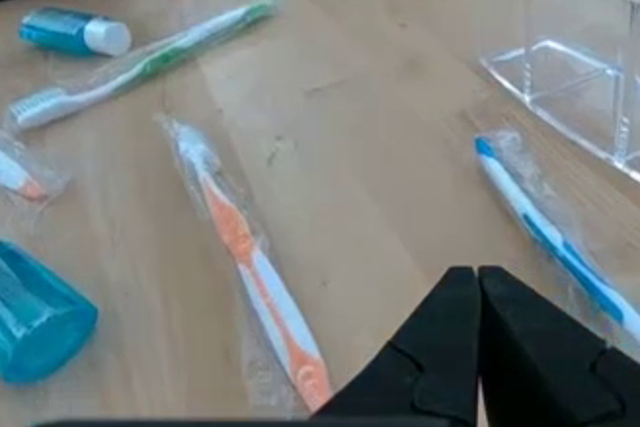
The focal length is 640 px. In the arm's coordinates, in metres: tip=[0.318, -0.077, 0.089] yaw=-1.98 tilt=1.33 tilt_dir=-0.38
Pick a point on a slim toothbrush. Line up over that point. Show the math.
Slim toothbrush: at (43, 108)
Where the gripper would land: below the picture
Gap right in the picture ~ -0.230 m
Gap up in the picture ~ 0.238 m
Picture right, in the arm's axes = (cos(yaw), sin(yaw)) = (cos(-1.98), sin(-1.98)) = (-0.398, -0.917)
Picture up, in the arm's axes = (-sin(yaw), cos(yaw)) = (0.917, -0.398)
Move = gap right * picture right + gap up * picture up = -0.230 * (-0.398, -0.917) + 0.238 * (0.917, -0.398) = (0.310, 0.116) m
Goal = tip + move = (0.318, -0.077) + (0.310, 0.116) = (0.628, 0.039) m
Distance to move = sqrt(0.310**2 + 0.116**2) = 0.331 m
Lined up to begin with (within 0.02 m)? 0.331 >= 0.02, so no
